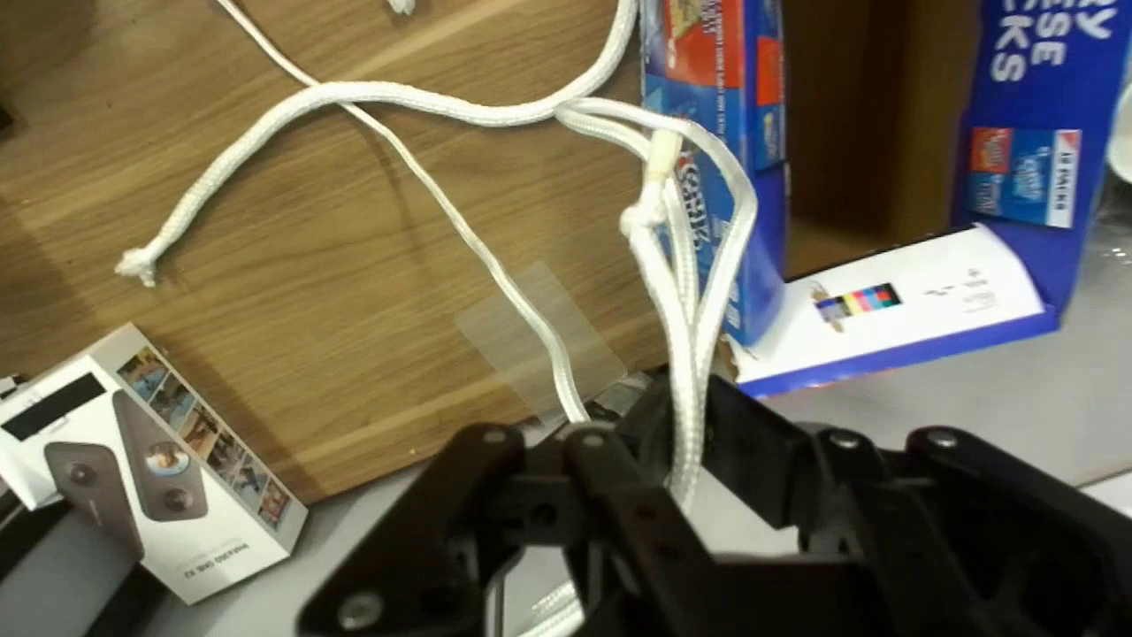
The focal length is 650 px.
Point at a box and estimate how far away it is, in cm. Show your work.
Pixel: (119, 443)
Edges: (42, 376), (237, 580)
Size in pixels = √((237 − 42)² + (580 − 376)²) = 282 px
Physical size ≈ 23.3 cm
Distance from the camera = focal length × physical size ÷ size in pixels = 650 × 23.3 ÷ 282 = 53.7 cm
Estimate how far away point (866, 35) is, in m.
0.467
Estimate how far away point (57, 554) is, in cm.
51.8
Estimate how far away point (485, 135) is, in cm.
48.2
